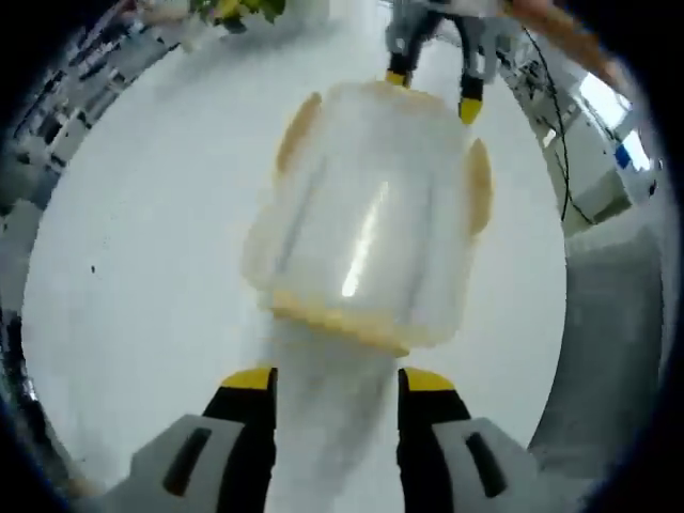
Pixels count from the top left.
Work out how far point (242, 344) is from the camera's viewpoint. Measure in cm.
15.1
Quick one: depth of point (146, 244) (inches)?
6.6
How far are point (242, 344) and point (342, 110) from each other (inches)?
10.2
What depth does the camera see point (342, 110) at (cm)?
21.7
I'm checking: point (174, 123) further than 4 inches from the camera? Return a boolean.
True
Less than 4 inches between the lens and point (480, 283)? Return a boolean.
False
